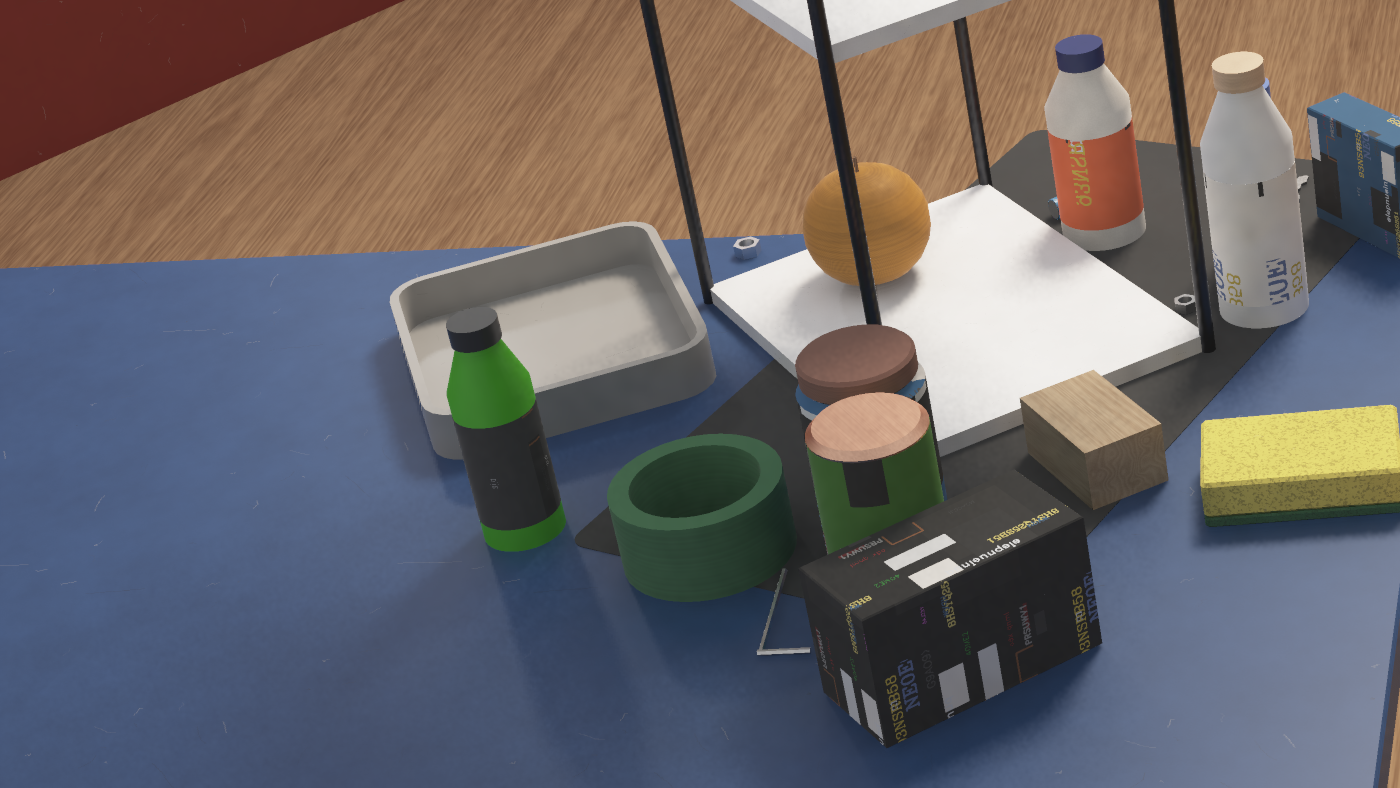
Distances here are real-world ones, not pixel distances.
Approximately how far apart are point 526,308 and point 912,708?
0.590m

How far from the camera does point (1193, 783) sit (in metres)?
1.450

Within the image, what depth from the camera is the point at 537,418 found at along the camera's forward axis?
173.2 cm

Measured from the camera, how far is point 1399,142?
1.819 m

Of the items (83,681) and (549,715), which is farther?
(83,681)

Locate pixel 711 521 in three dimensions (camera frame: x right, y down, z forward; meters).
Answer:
(0.006, 0.070, 1.649)

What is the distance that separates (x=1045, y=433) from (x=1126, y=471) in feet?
0.182

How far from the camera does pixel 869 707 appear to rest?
1.518 meters

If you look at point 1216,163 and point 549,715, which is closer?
point 549,715

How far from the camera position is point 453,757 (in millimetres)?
1586

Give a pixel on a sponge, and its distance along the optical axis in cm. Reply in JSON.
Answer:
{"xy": [1300, 466], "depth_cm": 162.3}

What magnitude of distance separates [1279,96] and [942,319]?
8.090ft

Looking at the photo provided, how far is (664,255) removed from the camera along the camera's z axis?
1980mm

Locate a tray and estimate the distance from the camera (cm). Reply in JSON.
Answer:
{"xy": [566, 327], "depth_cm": 198.2}

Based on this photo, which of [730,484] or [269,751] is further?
[730,484]

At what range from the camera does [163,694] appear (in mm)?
1693

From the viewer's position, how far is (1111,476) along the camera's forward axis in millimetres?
1670

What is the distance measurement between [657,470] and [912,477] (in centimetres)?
21.8

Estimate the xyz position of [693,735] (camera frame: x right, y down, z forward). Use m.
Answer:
(-0.003, 0.178, 1.562)
